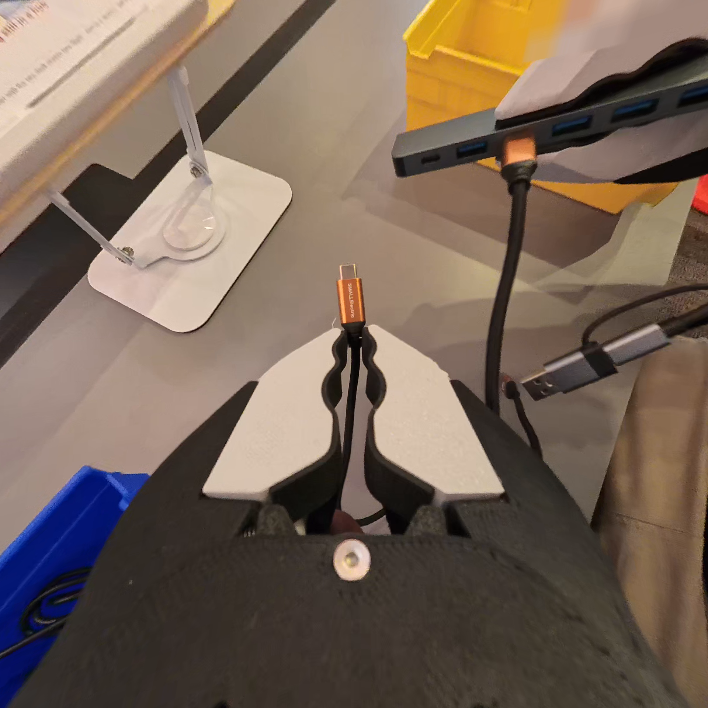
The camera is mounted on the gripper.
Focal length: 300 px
Can you tell me whether the blue bin at column 57, row 536 or the point at column 130, row 227 is closer to the camera?
blue bin at column 57, row 536
What's the camera's distance to the yellow bin at column 460, row 76? [mm] Just the number.
291
Could you check which is nearer to the camera, the point at column 705, row 679 or the grey USB-A connector at column 567, row 373?
grey USB-A connector at column 567, row 373
is the point at column 32, row 233 behind the grey table at column 96, row 383 depth-wise
Yes.
Note to self: check how much farther the point at column 0, row 426 is from the camera than the point at column 211, row 21. [mm] Just the number.
74
